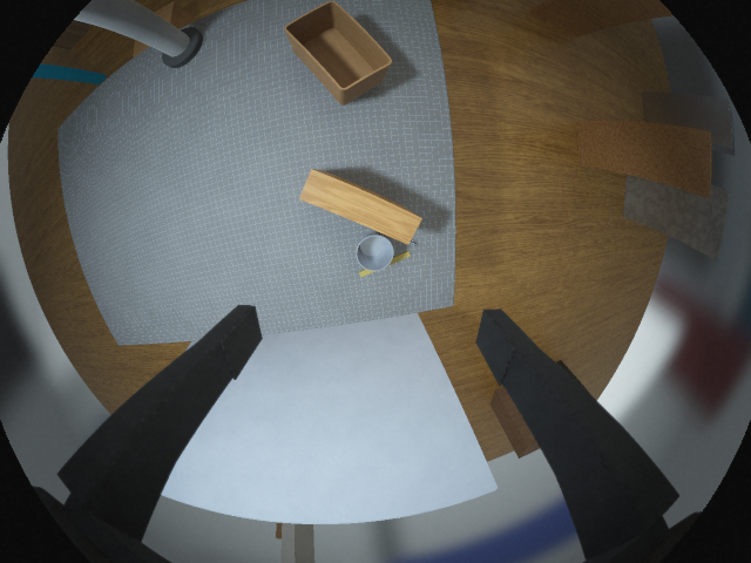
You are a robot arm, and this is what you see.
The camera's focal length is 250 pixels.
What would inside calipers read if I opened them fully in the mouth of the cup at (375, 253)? 0.059 meters
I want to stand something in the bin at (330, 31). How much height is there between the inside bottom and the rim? 0.083 meters
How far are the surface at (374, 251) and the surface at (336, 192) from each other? 0.174 meters
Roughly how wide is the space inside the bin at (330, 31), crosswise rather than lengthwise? 0.081 meters
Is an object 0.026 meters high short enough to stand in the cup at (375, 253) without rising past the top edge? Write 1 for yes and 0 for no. 1
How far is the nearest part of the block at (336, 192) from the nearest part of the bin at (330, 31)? 0.118 meters
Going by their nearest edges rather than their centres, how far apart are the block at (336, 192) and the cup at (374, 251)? 0.016 meters
